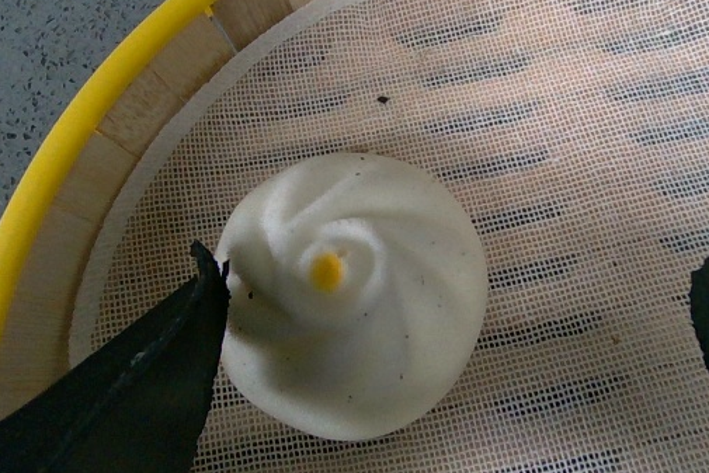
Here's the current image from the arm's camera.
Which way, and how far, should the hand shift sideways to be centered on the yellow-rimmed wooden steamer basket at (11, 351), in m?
Left by 0.079 m

